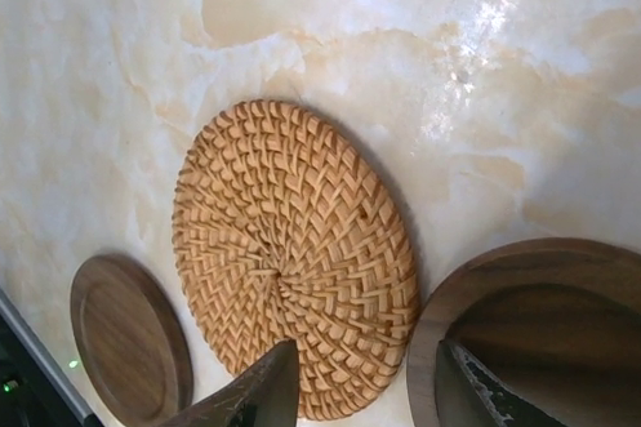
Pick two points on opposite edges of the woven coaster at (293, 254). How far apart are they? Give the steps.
Actual size ≈ 10.5 cm
Edge pixels: (221, 114), (366, 404)
Apparent size = √((366 − 221)² + (404 − 114)²) = 324 px
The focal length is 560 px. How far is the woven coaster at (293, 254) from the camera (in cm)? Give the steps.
Depth = focal length × actual size ÷ apparent size = 560 × 10.5 ÷ 324 = 18.1 cm
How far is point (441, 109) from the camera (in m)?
0.14
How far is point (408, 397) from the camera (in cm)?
17.3
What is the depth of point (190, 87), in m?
0.20
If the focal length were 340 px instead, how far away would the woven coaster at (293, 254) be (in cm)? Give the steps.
Depth = focal length × actual size ÷ apparent size = 340 × 10.5 ÷ 324 = 11.0 cm
